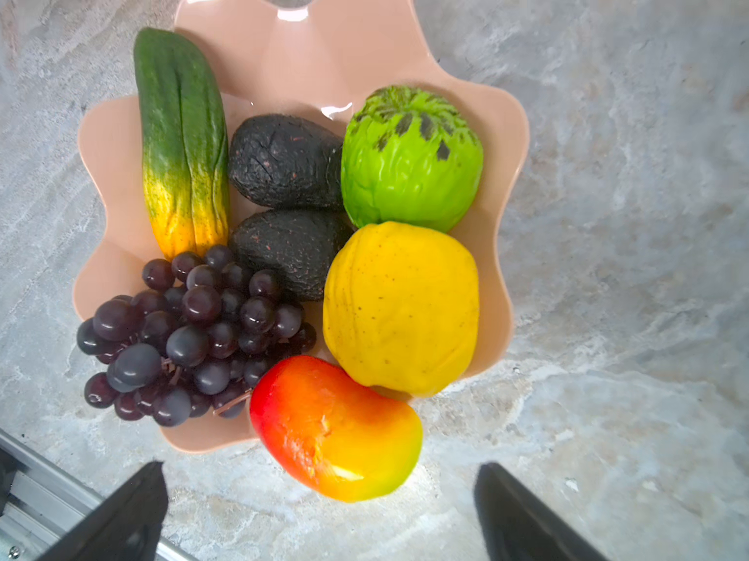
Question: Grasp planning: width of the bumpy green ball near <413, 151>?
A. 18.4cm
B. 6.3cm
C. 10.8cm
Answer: B

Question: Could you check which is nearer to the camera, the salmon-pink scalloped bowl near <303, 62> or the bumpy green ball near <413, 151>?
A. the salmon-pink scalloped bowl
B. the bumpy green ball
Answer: B

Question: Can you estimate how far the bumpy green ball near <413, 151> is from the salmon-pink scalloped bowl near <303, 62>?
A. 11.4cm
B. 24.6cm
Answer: A

